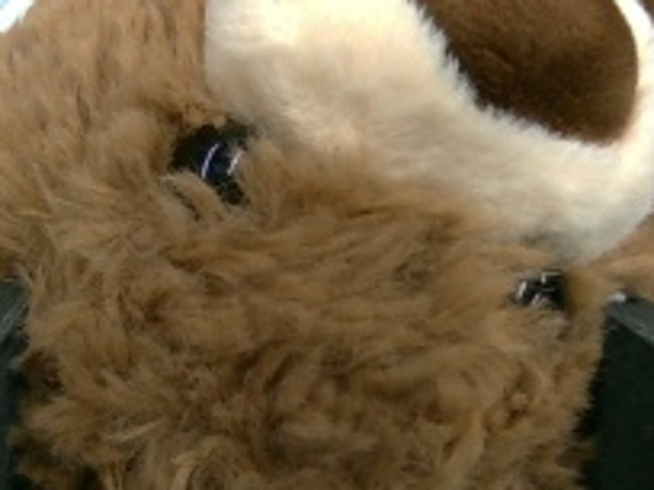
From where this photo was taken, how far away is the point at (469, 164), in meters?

Around 0.078 m

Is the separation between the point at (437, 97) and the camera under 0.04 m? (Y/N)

N

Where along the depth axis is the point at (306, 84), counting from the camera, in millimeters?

Around 75 mm

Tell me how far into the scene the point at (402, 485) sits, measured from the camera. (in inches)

Around 3.0 in

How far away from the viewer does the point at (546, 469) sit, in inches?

Around 3.4 in

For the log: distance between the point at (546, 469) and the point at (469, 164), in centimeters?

Around 3.8 cm

